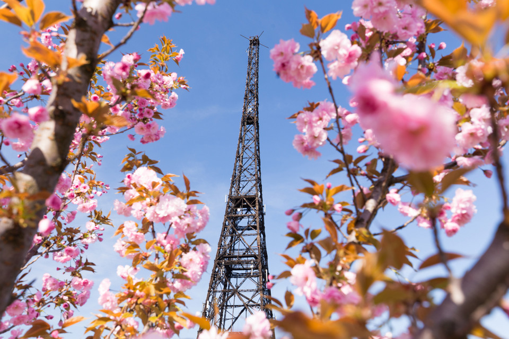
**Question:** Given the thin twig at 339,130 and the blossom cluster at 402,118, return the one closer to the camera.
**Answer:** the blossom cluster

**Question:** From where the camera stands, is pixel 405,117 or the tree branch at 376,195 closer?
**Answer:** pixel 405,117

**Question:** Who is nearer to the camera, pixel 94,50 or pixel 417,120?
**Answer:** pixel 417,120

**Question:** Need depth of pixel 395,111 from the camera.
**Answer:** about 268mm

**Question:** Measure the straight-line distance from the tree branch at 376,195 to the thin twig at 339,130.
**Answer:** about 150mm

